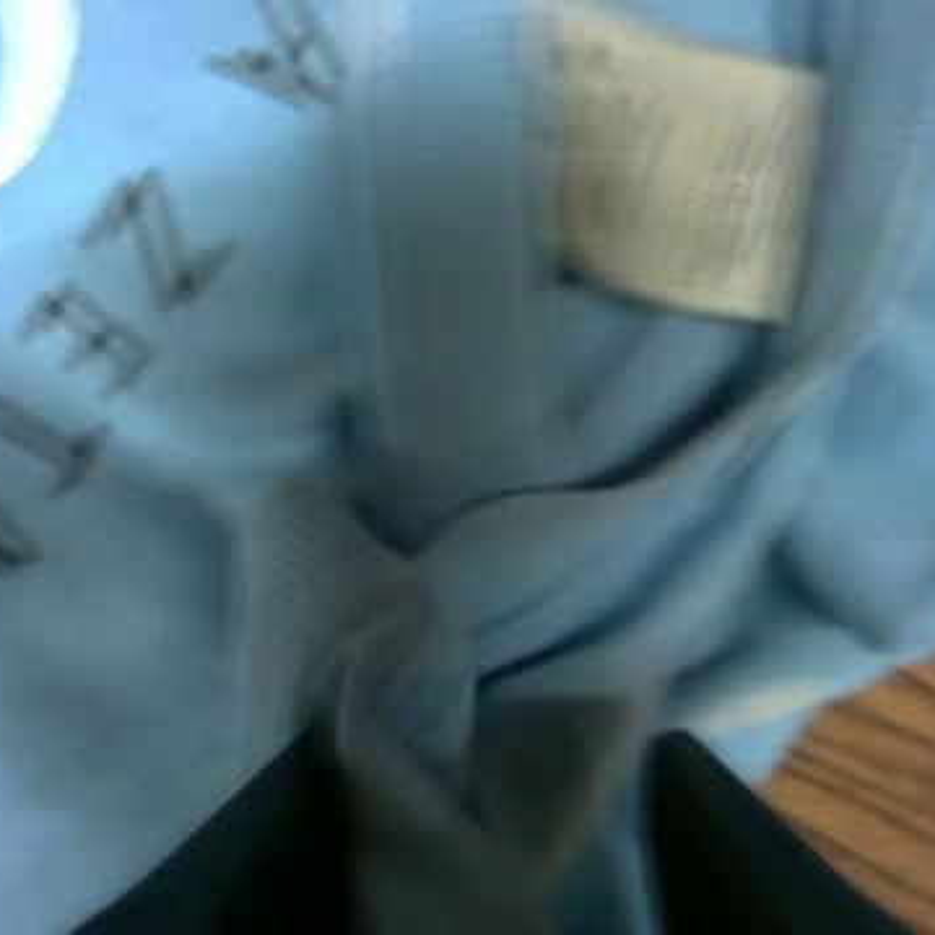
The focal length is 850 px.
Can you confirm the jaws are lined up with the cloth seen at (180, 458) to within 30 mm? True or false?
false

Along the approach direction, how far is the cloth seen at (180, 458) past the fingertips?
0.05 m more.

